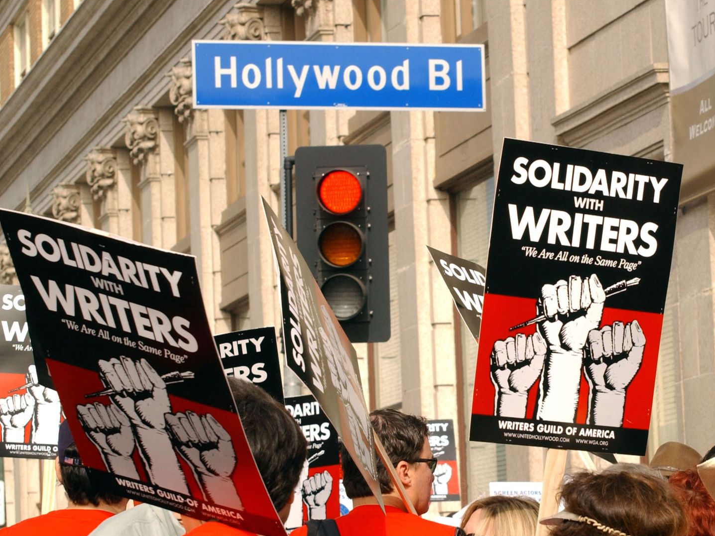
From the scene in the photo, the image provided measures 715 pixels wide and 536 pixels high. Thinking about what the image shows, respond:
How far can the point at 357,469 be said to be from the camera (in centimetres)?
993

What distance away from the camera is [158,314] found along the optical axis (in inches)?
261

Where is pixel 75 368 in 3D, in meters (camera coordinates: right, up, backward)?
(-0.68, -0.24, -7.06)

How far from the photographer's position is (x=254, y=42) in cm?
1844

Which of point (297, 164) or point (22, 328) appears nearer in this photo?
point (297, 164)

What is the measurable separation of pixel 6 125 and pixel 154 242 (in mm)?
20610

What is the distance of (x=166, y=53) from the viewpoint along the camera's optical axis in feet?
183

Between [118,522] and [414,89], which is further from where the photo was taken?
[414,89]

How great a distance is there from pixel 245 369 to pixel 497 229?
6.05 m

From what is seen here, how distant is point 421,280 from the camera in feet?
116

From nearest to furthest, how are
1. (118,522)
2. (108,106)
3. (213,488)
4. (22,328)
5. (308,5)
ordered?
(213,488) → (118,522) → (22,328) → (308,5) → (108,106)

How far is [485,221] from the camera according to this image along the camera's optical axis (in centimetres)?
3379

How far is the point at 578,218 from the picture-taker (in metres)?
10.7

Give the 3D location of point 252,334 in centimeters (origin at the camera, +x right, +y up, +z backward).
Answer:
(-60, -38, -1662)

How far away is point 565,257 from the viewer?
10.7 m

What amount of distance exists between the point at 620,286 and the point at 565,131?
17.8 meters

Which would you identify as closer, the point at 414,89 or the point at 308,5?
the point at 414,89

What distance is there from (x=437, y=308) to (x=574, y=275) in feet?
81.1

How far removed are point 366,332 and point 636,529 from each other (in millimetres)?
10270

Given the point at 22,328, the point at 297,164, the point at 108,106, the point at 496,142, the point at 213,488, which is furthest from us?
the point at 108,106

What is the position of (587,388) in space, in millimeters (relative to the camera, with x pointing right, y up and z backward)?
(837, -440, -10626)

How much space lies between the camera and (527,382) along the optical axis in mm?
10463

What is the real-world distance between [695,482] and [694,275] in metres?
13.5
